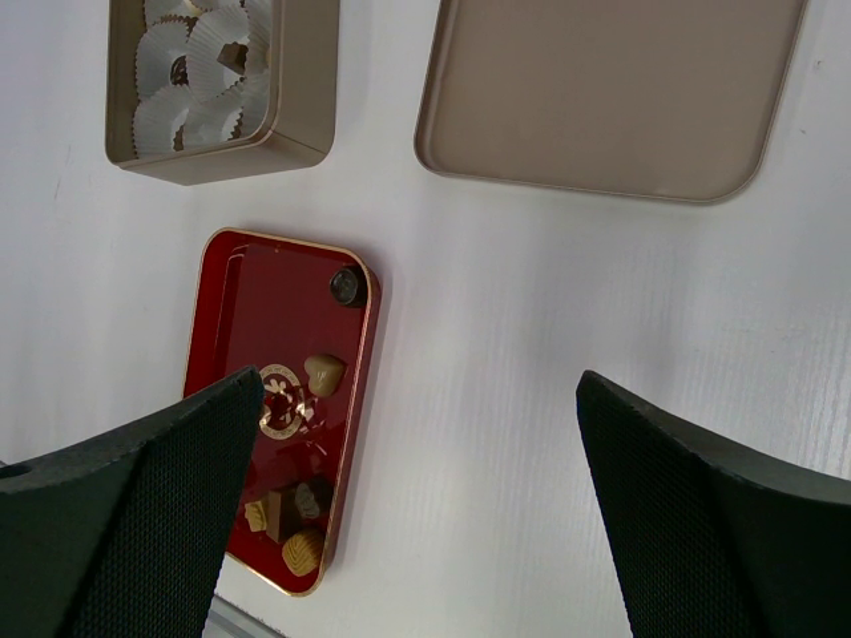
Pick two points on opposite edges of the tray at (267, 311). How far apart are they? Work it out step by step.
Physical size ≈ 23.8 cm
Edge pixels: (242, 563), (298, 241)
Size in pixels = sqrt((298 - 242)^2 + (563 - 241)^2) = 327 px
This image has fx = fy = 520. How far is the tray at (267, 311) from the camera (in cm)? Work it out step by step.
Depth = focal length * physical size / size in pixels = 520 * 23.8 / 327 = 37.8 cm
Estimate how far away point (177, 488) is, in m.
0.099
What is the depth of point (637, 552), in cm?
10.7
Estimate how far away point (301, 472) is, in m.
0.371
